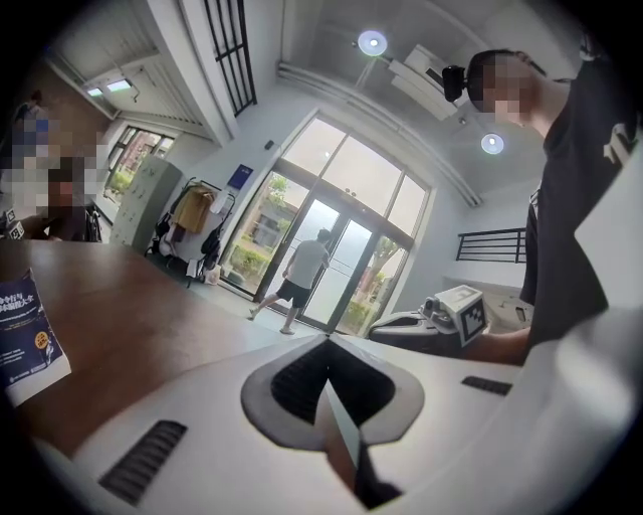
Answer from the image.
From the camera's point of view, is the spot at [306, 123] more than 1.2 meters away? (Y/N) -> Y
Could you check if the spot at [251, 275] is closer to the camera than 1.7 meters? (Y/N) -> N
The spot at [249, 205] and the spot at [354, 329]: which of them is farther from the lens? -> the spot at [354, 329]
